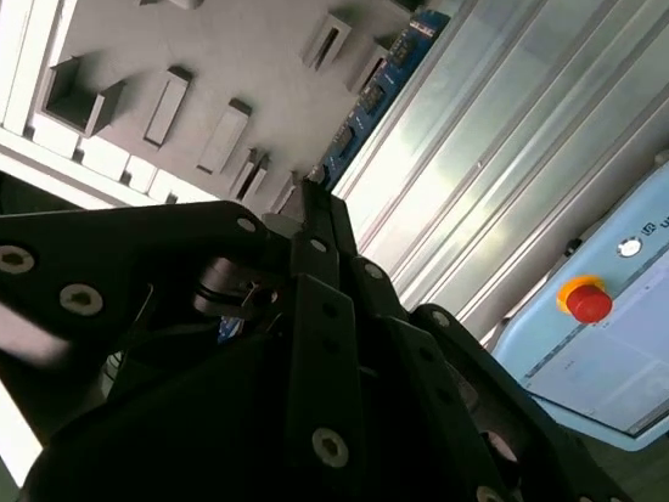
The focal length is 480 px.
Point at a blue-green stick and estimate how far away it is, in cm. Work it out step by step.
Location: (387, 77)
Edges: (320, 179), (436, 10)
Size in the image = √((436 - 320)² + (179 - 10)²) = 205 px
Actual size ≈ 6.8 cm
Distance = focal length × actual size / size in the image = 480 × 6.8 / 205 = 15.9 cm
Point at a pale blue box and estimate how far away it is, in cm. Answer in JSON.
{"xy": [611, 373], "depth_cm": 43.2}
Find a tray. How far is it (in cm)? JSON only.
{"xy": [247, 46], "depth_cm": 32.6}
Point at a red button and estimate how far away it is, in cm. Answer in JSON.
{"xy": [586, 300], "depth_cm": 36.1}
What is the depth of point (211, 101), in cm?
34.6
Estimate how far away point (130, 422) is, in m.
0.064
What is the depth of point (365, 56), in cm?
32.3
